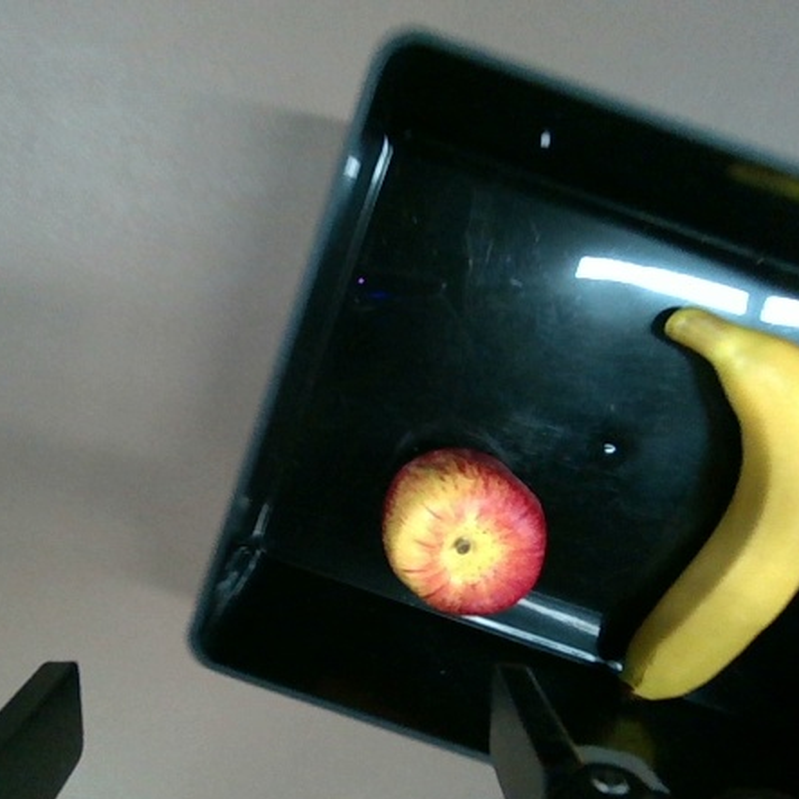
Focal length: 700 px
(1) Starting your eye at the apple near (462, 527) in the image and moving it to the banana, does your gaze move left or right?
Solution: Right.
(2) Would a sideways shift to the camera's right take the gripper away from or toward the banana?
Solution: Toward.
